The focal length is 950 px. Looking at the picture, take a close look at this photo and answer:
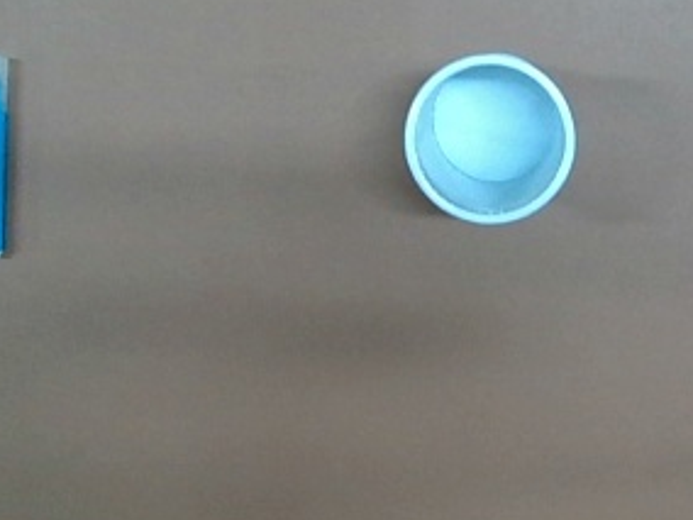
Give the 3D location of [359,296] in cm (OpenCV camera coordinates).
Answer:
(1.1, 2.4, 63.3)

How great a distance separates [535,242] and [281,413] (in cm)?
21.1

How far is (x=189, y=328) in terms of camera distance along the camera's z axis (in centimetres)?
66.2

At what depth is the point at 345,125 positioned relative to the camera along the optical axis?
23.96 inches

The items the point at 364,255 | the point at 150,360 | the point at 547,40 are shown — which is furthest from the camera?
the point at 150,360

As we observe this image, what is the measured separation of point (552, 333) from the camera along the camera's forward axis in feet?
2.008

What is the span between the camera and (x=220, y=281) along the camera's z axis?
25.59 inches

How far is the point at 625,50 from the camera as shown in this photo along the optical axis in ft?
1.844

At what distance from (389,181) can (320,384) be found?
14.7 centimetres

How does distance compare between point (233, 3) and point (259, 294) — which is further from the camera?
point (259, 294)

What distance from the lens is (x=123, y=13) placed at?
0.621 metres

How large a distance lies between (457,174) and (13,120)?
11.52 inches

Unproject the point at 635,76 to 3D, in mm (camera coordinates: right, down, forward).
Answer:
(178, -114, 564)

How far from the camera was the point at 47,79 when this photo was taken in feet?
2.104

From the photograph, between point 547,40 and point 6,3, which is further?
point 6,3

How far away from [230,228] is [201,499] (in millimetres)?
198

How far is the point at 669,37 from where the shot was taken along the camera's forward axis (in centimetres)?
55.5

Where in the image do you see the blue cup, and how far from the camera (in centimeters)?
(491, 137), 58.6 centimeters
